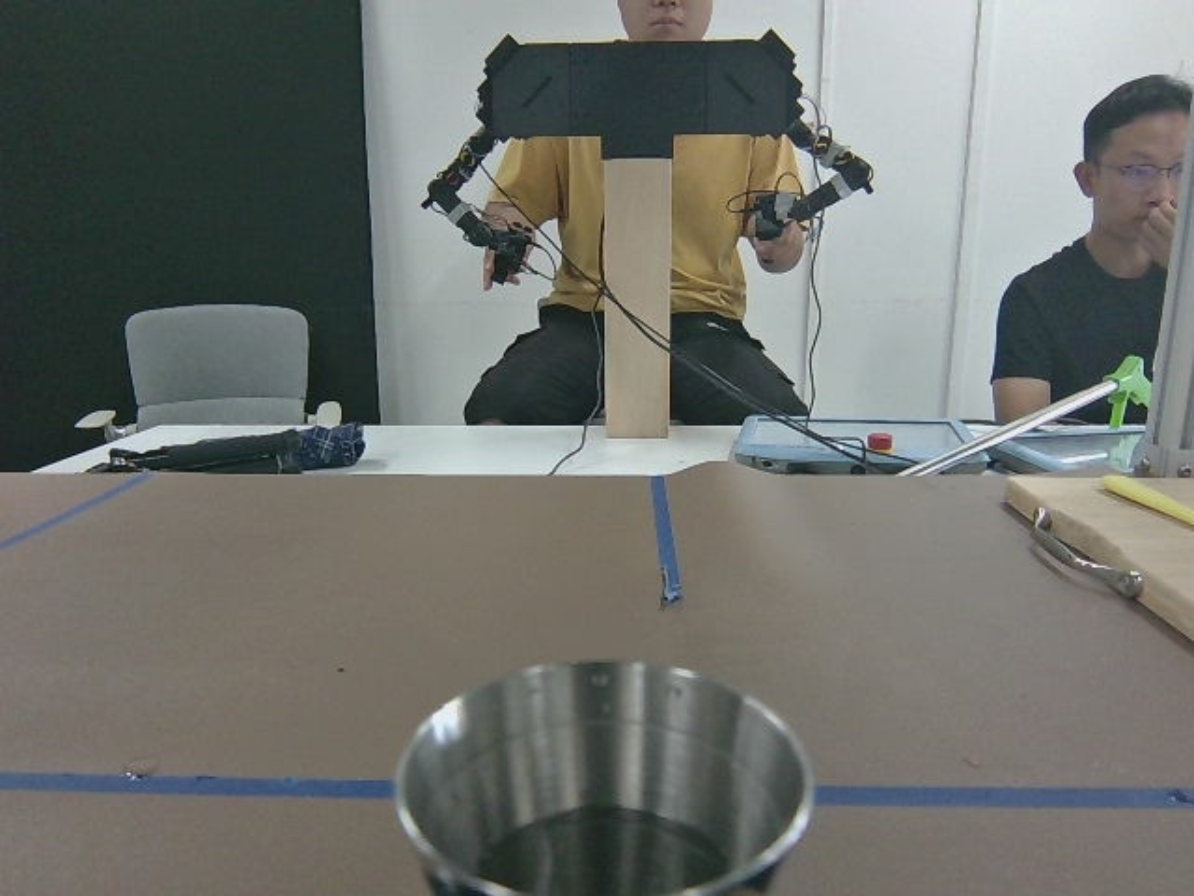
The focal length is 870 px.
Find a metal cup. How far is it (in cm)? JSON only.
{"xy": [579, 779], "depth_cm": 12.3}
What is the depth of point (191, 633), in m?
0.406
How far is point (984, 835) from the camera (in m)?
0.263
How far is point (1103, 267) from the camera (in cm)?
161.6
